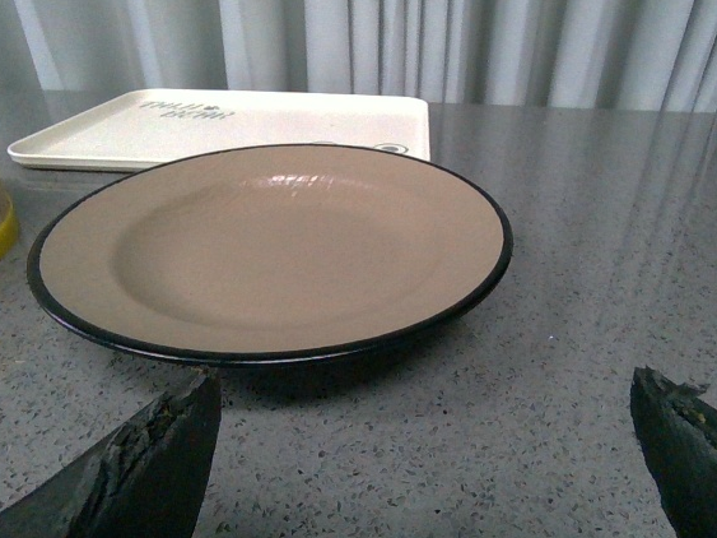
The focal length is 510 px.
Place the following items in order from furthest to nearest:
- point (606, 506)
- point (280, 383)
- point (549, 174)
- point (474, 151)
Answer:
point (474, 151) > point (549, 174) > point (280, 383) > point (606, 506)

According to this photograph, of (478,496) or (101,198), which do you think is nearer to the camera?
(478,496)

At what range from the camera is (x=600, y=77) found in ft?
2.17

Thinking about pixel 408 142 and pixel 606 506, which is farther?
pixel 408 142

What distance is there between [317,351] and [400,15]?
579 millimetres

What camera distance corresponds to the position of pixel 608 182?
1.436ft

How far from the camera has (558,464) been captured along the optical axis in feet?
0.60

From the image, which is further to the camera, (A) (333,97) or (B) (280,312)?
(A) (333,97)

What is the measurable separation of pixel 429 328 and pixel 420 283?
0.153ft

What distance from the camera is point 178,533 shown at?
0.281 feet

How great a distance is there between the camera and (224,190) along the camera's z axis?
320mm

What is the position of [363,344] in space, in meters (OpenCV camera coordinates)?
(0.002, 0.026, 0.175)

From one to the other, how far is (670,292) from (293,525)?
24.6cm

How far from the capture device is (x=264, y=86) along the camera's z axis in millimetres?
700

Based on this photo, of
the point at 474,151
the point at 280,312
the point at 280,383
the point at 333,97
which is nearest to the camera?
the point at 280,383

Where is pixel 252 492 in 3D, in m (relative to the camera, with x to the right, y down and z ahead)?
(-0.036, 0.077, 0.175)

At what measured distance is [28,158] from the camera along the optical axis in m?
0.45

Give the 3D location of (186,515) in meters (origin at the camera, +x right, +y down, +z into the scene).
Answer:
(-0.030, 0.042, 0.088)

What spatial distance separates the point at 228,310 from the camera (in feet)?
0.81

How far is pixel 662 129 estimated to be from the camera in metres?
0.60

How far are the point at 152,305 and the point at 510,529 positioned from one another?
17.2 centimetres

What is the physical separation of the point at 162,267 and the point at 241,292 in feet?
0.14

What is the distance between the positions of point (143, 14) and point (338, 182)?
50.8cm
